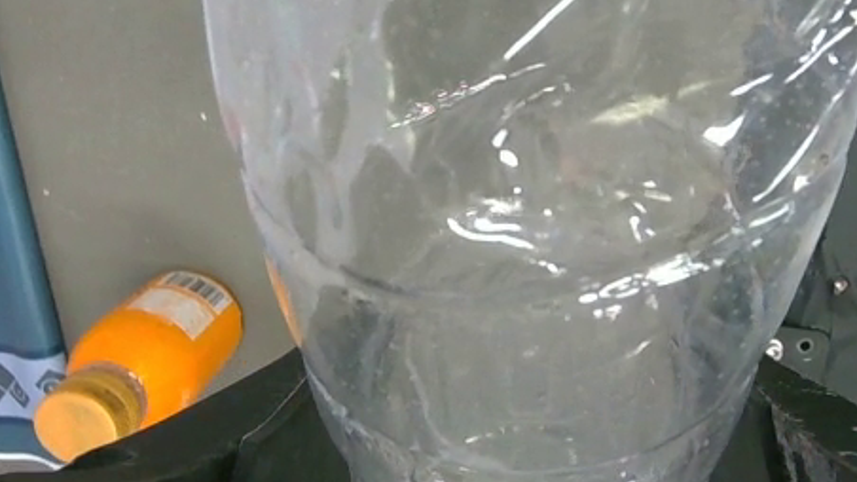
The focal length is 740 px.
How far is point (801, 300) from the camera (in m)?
0.42
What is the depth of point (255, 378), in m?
0.10
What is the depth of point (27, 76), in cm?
40.0
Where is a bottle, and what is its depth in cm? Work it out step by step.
Position in the image: (150, 355)
Endpoints: (43, 441), (230, 296)
Apparent span = √((230 - 43)² + (441 - 296)²) = 237 px
Physical span ≈ 11.8 cm
Distance = focal length · physical span / apparent span = 740 · 11.8 / 237 = 36.8 cm
